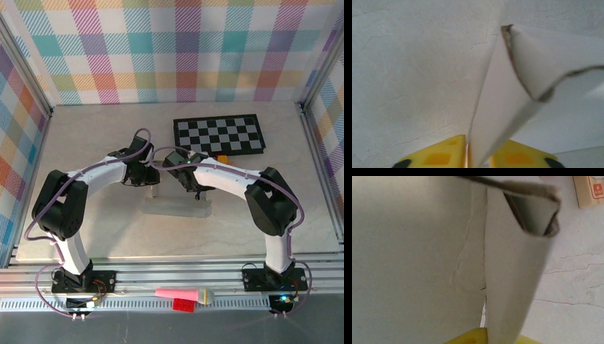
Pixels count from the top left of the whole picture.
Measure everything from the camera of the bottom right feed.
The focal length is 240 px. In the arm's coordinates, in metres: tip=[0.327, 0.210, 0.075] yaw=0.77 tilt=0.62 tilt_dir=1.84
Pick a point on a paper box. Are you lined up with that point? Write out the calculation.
Paper box: at (386, 226)
Spot straight below the gripper: (467, 322)
Gap right in the picture ≈ -0.040 m
Gap up in the picture ≈ 0.049 m
Picture right, in the arm's axes = (cos(yaw), sin(yaw)) = (cos(0.77), sin(0.77)) = (0.718, 0.696)
Picture up, in the arm's axes = (-sin(yaw), cos(yaw)) = (-0.696, 0.718)
Move = gap right × picture right + gap up × picture up = -0.040 × (0.718, 0.696) + 0.049 × (-0.696, 0.718) = (-0.063, 0.007) m
Goal = tip + move = (0.327, 0.210) + (-0.063, 0.007) = (0.264, 0.217) m
Length of the move = √((-0.063)² + 0.007²) = 0.063 m
Lined up (within 0.02 m)? 0.063 ≥ 0.02, so no
